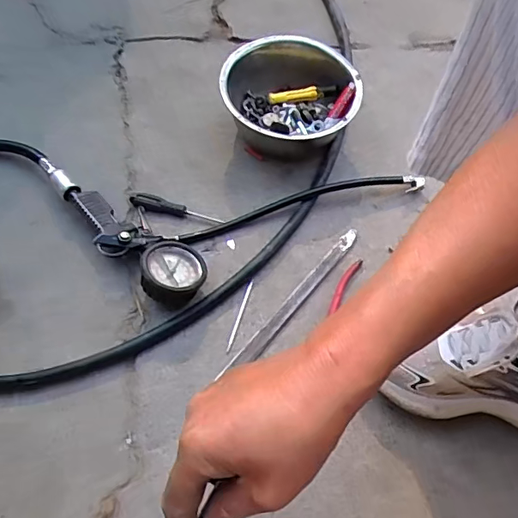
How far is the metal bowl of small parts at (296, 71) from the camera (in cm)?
68.5
